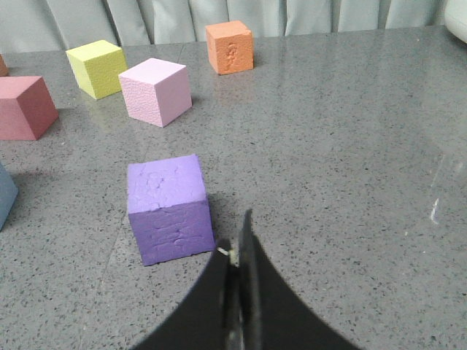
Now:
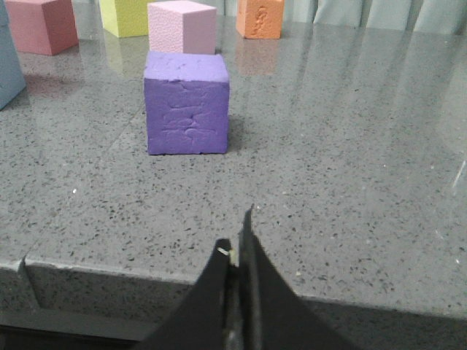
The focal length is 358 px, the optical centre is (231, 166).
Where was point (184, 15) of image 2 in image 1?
[155, 86]
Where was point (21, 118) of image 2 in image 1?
[21, 238]
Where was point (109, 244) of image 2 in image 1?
out of view
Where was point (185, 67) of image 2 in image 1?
[164, 184]
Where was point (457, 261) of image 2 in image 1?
out of view
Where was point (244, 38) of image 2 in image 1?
[219, 75]
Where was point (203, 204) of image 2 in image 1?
hidden
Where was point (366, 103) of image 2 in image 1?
[342, 151]
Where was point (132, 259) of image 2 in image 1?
out of view
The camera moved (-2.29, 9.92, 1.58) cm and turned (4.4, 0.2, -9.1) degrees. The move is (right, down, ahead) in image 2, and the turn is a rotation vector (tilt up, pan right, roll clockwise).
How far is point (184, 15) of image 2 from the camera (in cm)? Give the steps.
In image 1: (155, 86)
Lens distortion: small
With the camera's turn undone = (155, 86) rotated by (-4.4, -0.2, 9.1) degrees = (166, 103)
Disparity in y = 103 - 15 = 88 px
Pixels from centre = 103 - 166 = -63 px
Depth = (focal length * move down - pixels from centre * move ahead) / disparity = (358 * 9.92 - (-63) * 1.58) / 88 = (3551.36 - (-99.54)) / 88 = 3650.9 / 88 = 41.5 cm
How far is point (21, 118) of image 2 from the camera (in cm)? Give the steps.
In image 1: (21, 238)
Lens distortion: small
With the camera's turn undone = (21, 238) rotated by (-4.4, -0.2, 9.1) degrees = (5, 232)
Disparity in y = 232 - 118 = 114 px
Pixels from centre = 232 - 166 = 66 px
Depth = (focal length * move down - pixels from centre * move ahead) / disparity = (358 * 9.92 - 66 * 1.58) / 114 = (3551.36 - 104.28) / 114 = 3447.08 / 114 = 30.2 cm
